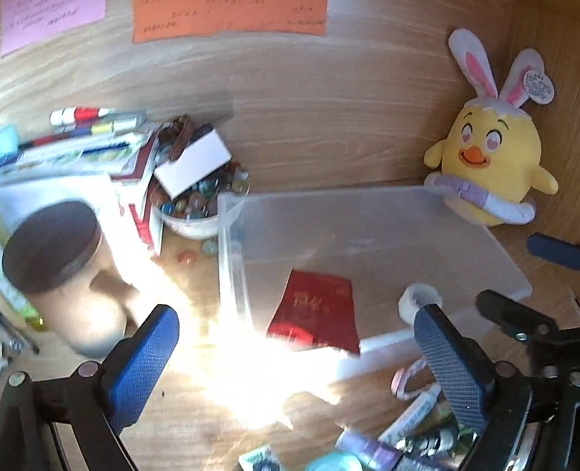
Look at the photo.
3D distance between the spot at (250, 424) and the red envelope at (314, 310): 10 cm
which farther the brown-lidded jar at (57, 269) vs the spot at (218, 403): the spot at (218, 403)
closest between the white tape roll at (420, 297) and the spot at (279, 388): the spot at (279, 388)
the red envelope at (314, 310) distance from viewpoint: 20 cm
